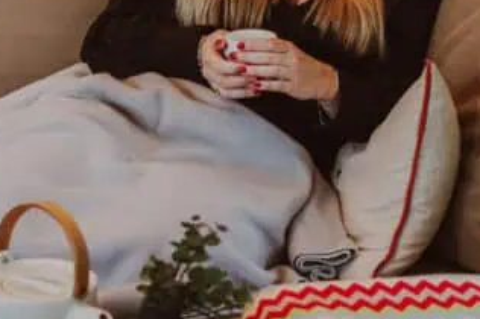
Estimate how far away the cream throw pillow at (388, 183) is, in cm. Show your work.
Opposite edges: (430, 61), (341, 278)
True span ≈ 32.8 cm
Span in pixels = √((430 − 341)² + (278 − 61)²) = 235 px
Focal length ≈ 1290 px
Depth = focal length × true span ÷ span in pixels = 1290 × 32.8 ÷ 235 = 180.1 cm
